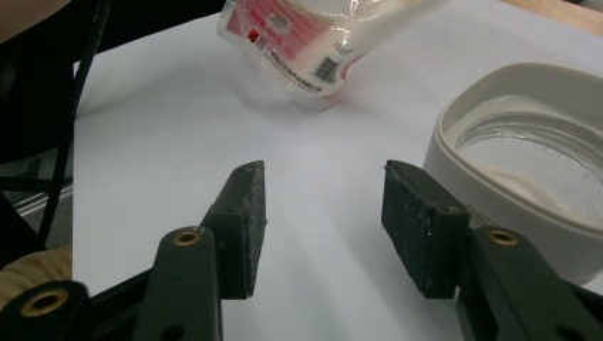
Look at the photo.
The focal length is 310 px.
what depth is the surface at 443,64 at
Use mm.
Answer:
309
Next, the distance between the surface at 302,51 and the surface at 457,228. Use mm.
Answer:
203
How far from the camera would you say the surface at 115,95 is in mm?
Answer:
365
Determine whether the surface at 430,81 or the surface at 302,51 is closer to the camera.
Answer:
surface at 302,51
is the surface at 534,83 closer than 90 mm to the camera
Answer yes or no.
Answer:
no
